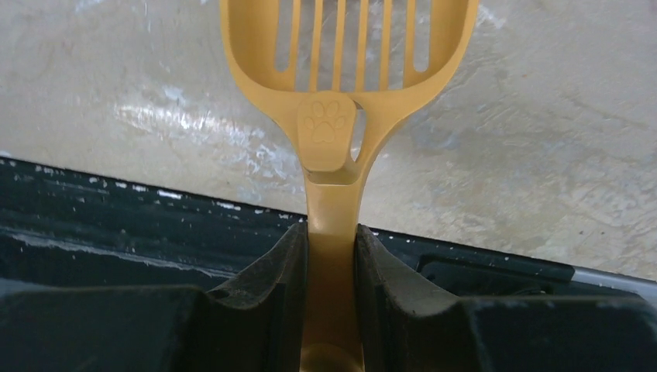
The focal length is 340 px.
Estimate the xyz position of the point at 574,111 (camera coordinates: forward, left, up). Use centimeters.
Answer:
(23.0, -16.6, 5.4)

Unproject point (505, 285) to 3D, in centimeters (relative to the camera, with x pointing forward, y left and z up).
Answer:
(28.1, -14.4, -8.0)

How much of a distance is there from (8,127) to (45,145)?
1.02 inches

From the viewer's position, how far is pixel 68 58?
8.69 inches

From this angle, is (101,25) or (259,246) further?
(259,246)

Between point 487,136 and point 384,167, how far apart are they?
2.98 inches

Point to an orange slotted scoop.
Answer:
(349, 46)

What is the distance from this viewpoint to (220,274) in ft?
0.91

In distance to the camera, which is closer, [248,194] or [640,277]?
[248,194]

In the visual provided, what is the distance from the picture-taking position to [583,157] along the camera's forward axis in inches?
9.57

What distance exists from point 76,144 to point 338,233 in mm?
235

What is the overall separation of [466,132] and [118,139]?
251mm

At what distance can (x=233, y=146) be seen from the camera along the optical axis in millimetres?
243

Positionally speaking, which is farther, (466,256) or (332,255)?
(466,256)

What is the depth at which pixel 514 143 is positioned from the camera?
240mm

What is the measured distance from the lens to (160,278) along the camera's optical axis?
280 millimetres

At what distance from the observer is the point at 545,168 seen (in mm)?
247

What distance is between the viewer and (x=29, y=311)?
3.3cm
